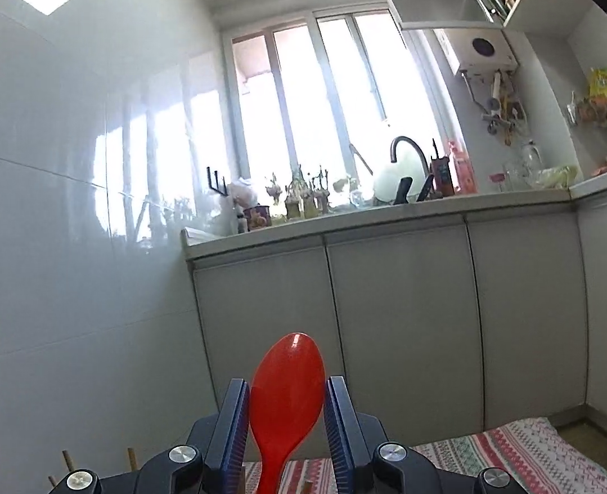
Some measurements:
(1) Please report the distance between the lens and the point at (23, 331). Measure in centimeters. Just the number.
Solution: 38.3
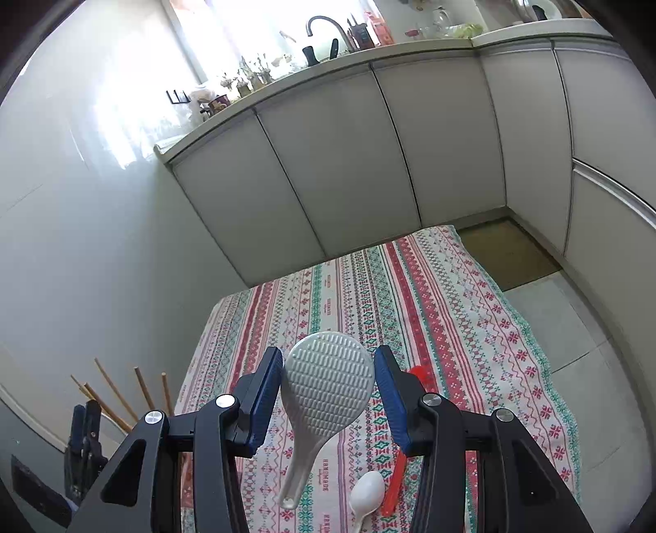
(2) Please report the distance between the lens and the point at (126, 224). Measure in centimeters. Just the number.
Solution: 55.5
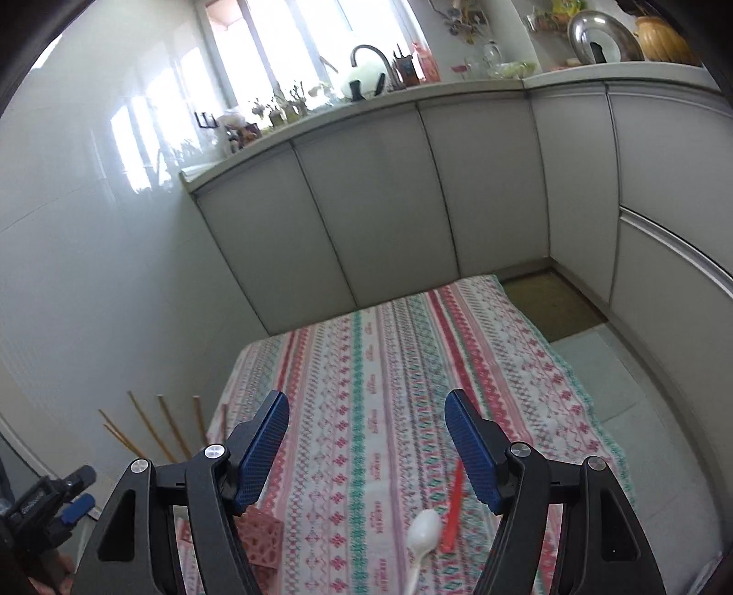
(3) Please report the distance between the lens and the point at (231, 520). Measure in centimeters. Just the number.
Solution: 4.9
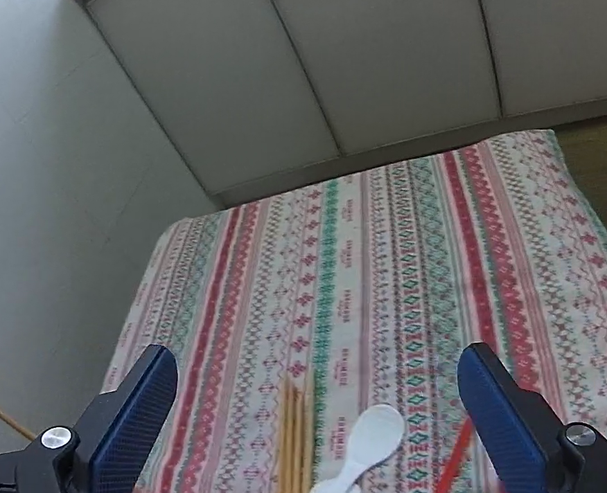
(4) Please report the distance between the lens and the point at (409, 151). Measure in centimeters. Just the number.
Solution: 101.6
